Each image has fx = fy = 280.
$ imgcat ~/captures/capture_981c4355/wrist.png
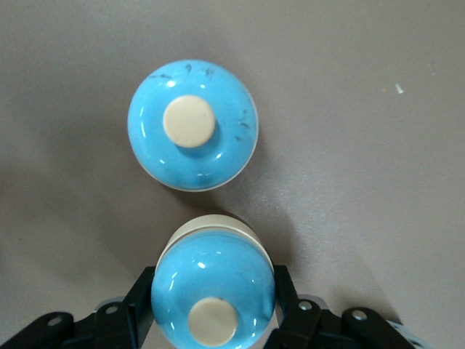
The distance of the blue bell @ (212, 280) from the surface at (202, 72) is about 3.4 inches.
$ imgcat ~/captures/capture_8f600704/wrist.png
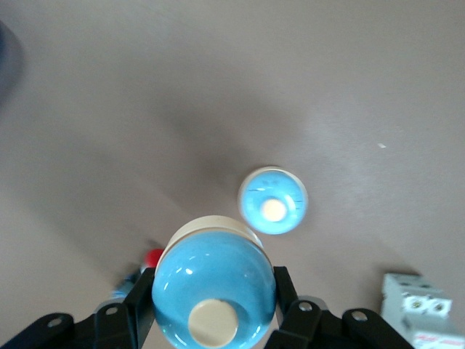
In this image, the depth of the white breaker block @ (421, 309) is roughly 9.2 inches.
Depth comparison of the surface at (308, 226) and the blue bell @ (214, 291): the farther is the surface at (308, 226).
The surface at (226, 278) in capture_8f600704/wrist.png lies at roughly 4.5 inches from the camera.
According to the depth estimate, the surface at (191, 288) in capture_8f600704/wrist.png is 4.5 inches from the camera.
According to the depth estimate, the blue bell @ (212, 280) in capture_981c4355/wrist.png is 4.6 inches from the camera.
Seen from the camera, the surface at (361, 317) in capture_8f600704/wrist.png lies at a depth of 4.0 inches.
